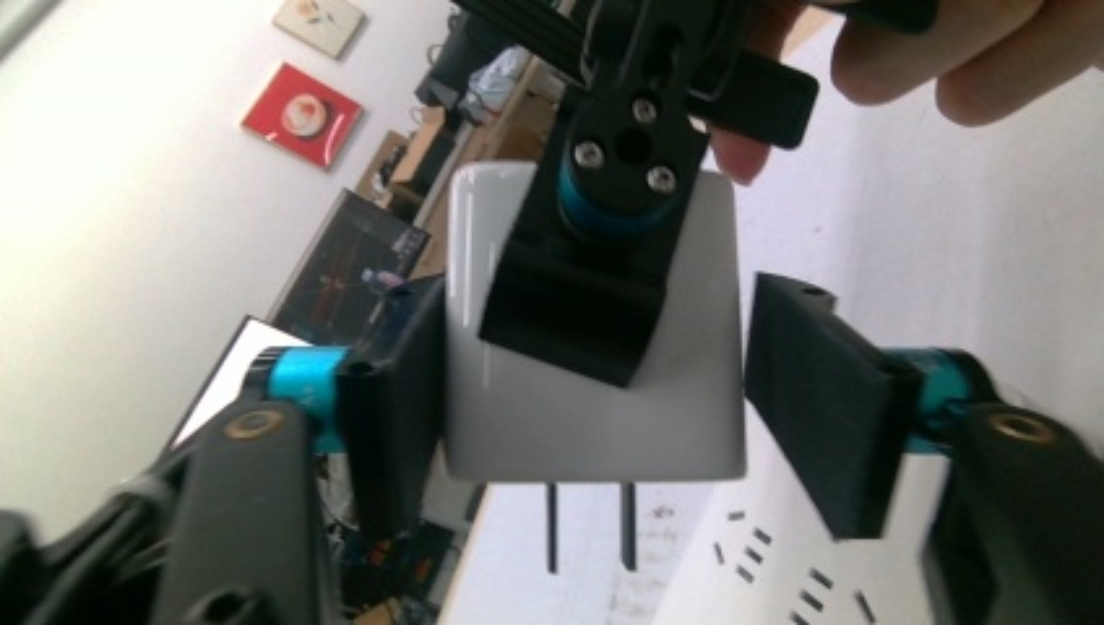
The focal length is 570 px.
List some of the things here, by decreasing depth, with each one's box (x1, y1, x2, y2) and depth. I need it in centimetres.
brown cardboard box: [354, 130, 409, 206]; 293.0 cm
red square picture: [242, 62, 362, 169]; 286.3 cm

